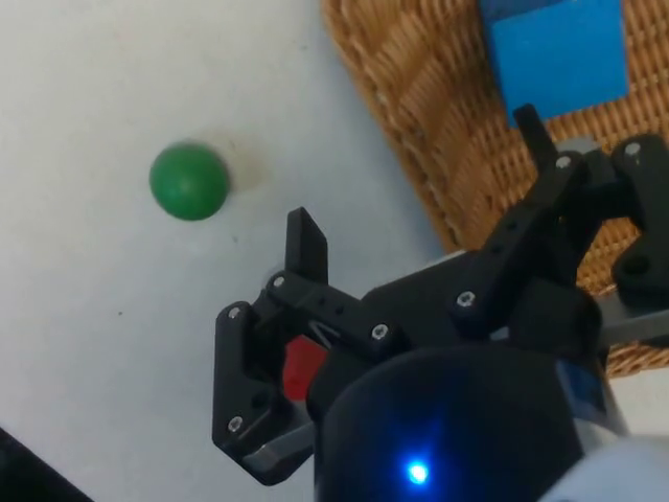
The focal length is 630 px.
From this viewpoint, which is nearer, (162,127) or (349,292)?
(162,127)

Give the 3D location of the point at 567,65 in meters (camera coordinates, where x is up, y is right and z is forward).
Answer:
(0.081, 0.095, 0.263)

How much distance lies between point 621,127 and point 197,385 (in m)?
0.353

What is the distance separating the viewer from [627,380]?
477 mm

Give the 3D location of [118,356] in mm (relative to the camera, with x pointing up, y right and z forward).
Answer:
(-72, -166, 488)

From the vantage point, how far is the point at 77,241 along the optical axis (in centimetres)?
42.1

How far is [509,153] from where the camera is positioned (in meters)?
0.352

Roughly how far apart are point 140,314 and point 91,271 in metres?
0.047

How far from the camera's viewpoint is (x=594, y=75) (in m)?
0.265

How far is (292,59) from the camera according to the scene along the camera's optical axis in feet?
1.112

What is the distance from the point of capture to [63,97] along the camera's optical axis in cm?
35.8

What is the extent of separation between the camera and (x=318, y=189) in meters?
0.388

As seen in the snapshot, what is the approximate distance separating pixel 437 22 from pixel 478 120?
0.190 feet

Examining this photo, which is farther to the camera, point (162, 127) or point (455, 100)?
point (162, 127)

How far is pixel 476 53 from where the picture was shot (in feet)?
1.048

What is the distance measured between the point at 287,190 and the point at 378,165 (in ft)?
0.191

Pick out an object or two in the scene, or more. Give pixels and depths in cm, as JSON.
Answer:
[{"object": "red cube", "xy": [301, 369], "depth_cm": 43.0}, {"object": "blue cube", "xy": [558, 48], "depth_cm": 26.0}]

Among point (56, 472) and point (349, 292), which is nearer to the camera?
point (349, 292)
